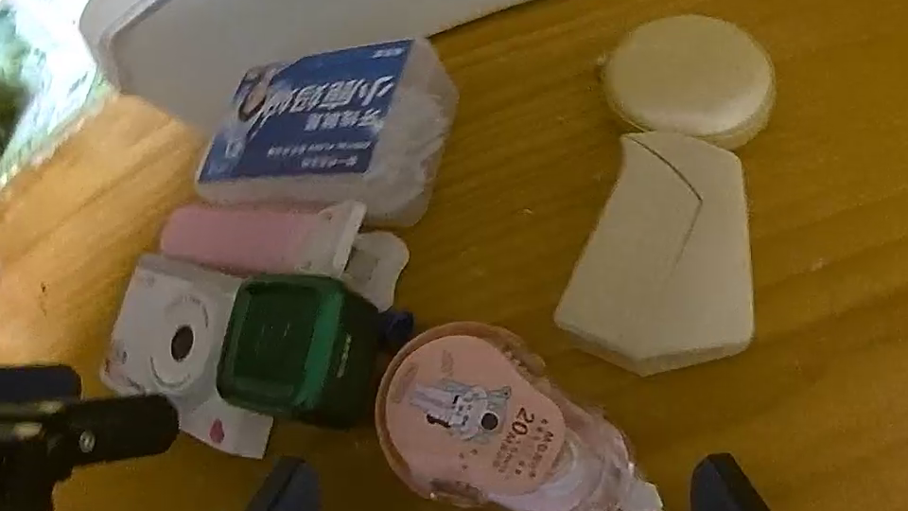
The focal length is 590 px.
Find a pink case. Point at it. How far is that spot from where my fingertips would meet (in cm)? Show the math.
Where the fingertips would meet: pixel (512, 468), depth: about 12.9 cm
Pink case: pixel (500, 435), depth: about 14.2 cm
Ahead = object depth - fingertip depth = 14.2 - 12.9 = 1.3 cm
Right of the fingertips: about -0.3 cm
Down from the fingertips: about -0.5 cm
Straight-line distance = sqrt(ahead^2 + right^2 + down^2) = sqrt(1.3^2 + (-0.3)^2 + (-0.5)^2) = 1.4 cm
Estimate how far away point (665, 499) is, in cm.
14.1
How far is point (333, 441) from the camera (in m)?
0.17
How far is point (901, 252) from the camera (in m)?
0.14
